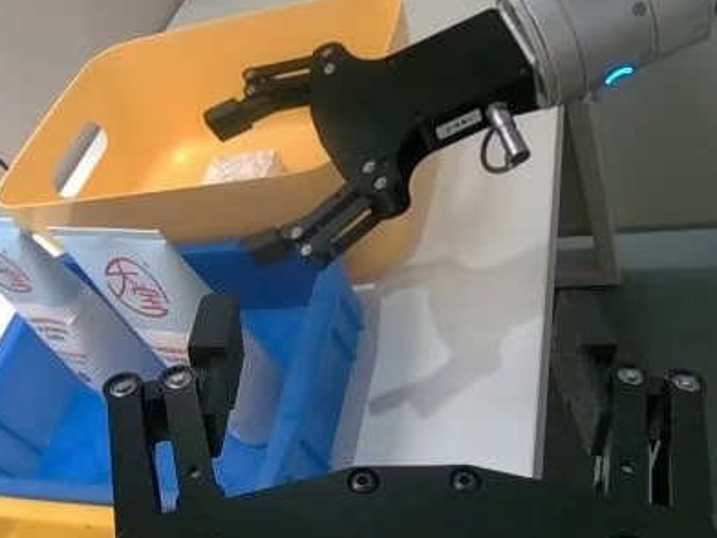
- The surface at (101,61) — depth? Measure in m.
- Around 0.558 metres.
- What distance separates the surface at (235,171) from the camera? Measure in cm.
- Around 59.6 centimetres.
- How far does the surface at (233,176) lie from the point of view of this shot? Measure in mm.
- Around 598 millimetres.
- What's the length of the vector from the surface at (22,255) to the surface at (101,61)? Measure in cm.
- Around 22.5 centimetres.
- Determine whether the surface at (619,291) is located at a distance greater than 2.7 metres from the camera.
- Nope.
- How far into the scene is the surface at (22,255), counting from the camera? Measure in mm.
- Around 395 millimetres.
